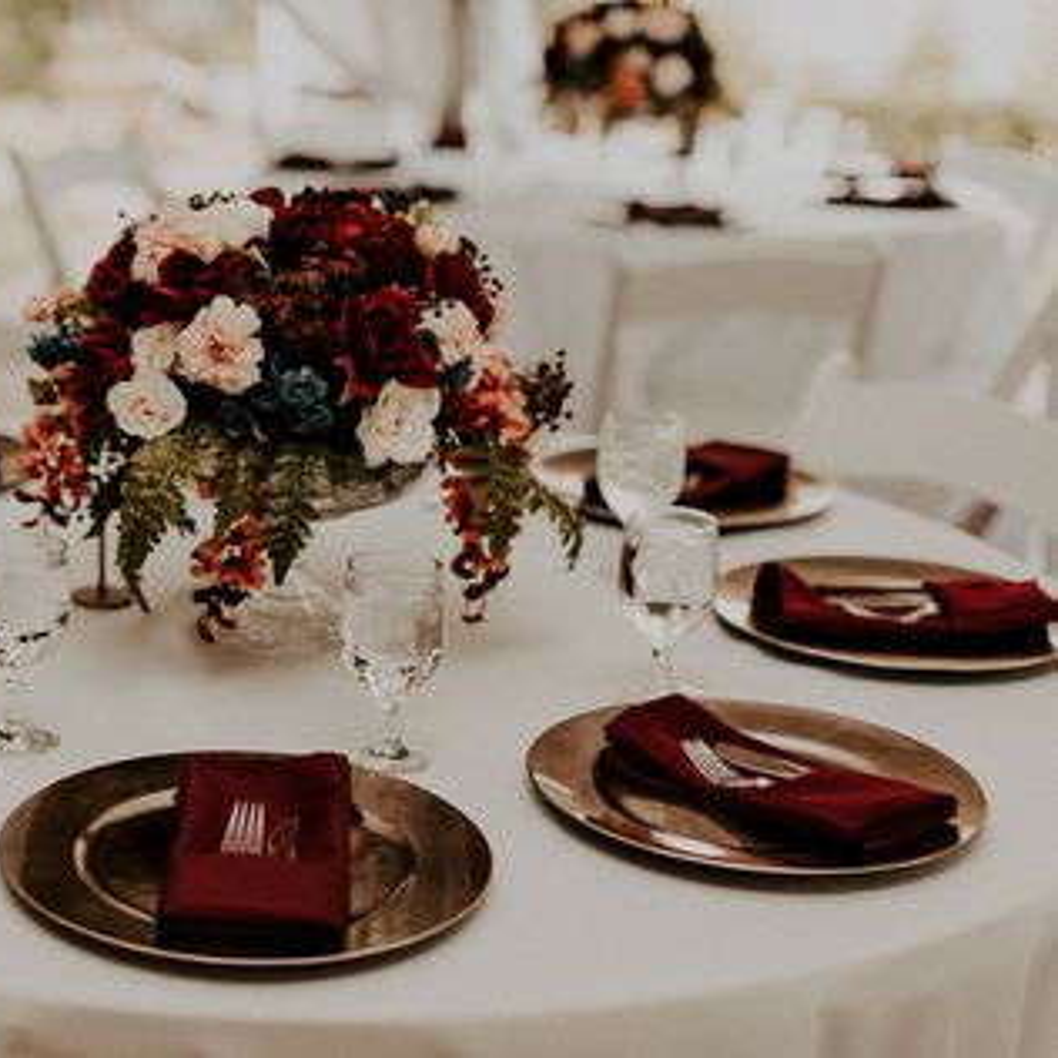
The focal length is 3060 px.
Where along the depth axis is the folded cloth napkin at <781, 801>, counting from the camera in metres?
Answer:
2.08 metres.
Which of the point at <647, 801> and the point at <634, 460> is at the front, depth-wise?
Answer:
The point at <647, 801>.
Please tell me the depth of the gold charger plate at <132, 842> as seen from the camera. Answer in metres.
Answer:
2.07 metres.
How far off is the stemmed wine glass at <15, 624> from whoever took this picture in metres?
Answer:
2.19 metres.
